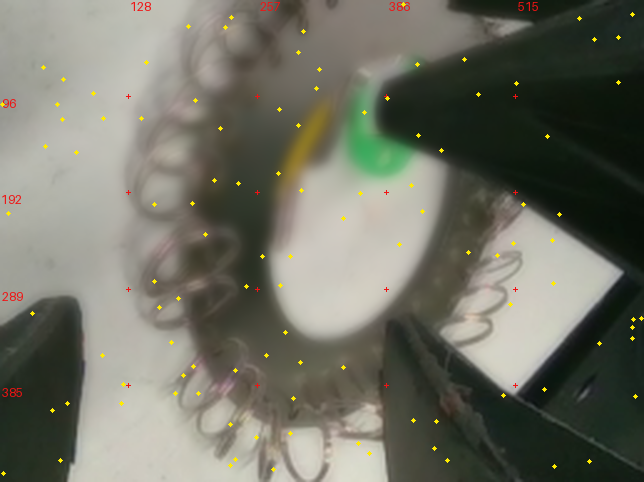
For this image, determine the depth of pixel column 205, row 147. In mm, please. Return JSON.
{"value_mm": 231}
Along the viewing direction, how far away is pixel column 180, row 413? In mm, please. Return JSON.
{"value_mm": 254}
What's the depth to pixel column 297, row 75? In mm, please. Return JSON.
{"value_mm": 247}
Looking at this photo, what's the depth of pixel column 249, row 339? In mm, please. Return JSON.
{"value_mm": 263}
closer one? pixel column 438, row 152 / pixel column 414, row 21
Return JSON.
{"value": "pixel column 438, row 152"}
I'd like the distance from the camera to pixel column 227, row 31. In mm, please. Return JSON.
{"value_mm": 226}
